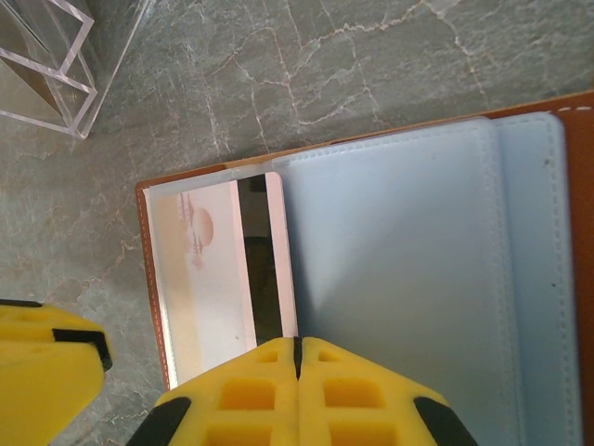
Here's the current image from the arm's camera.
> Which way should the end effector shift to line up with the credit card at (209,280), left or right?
left
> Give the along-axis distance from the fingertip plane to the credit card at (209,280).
about 3.8 centimetres
